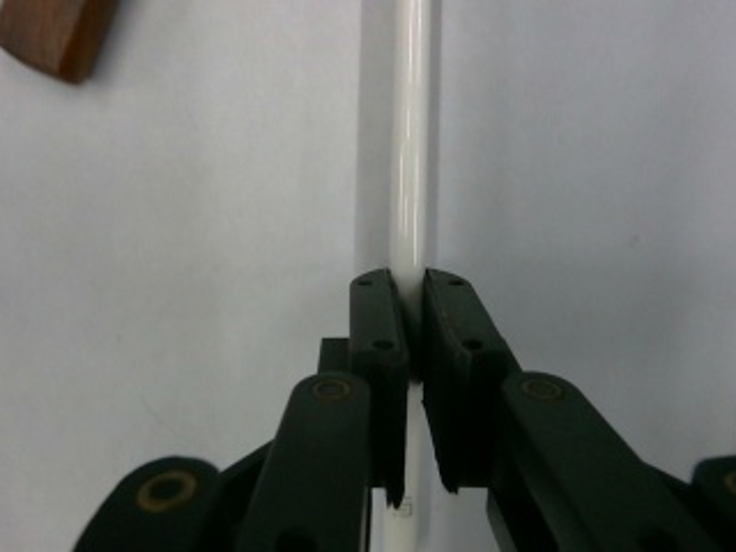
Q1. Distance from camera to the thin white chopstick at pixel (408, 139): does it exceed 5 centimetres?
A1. Yep

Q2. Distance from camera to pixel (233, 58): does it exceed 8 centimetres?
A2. Yep

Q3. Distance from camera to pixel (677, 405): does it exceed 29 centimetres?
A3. Nope

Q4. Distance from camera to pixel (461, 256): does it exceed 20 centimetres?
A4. Nope

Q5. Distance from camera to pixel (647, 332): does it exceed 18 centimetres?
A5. Nope

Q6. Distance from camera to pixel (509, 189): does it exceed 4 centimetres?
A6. Yep

